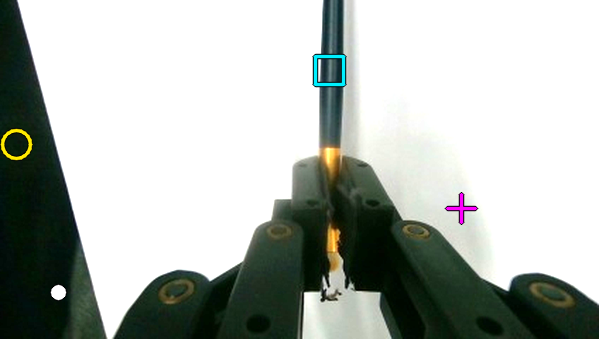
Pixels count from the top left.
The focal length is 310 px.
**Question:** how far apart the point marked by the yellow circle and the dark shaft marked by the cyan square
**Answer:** Roughly 138 millimeters.

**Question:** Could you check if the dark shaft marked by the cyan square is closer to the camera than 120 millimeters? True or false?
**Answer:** True.

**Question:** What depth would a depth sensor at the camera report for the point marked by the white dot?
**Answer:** The camera is 138 millimeters from the point marked by the white dot.

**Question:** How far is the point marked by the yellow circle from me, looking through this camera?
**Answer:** The point marked by the yellow circle sits about 131 millimeters away.

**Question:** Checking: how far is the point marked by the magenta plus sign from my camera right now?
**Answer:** Somewhere near 138 millimeters.

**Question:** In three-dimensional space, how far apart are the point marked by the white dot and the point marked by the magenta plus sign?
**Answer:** That's roughly 187 millimeters.

